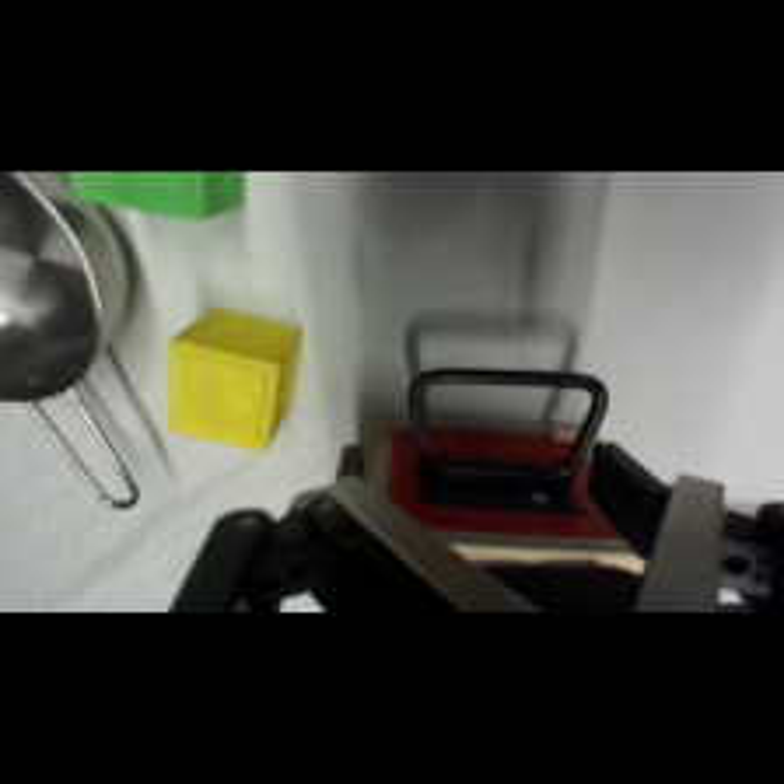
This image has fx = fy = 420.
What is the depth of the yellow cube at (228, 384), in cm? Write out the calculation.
Physical size: about 7.3 cm
Edges: (217, 438), (244, 315)
Apparent size = sqrt((244 - 217)^2 + (438 - 315)^2) = 126 px
Depth = focal length * physical size / apparent size = 420 * 7.3 / 126 = 24.3 cm
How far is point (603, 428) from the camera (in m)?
0.29
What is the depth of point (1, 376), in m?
0.24
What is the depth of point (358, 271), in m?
0.25
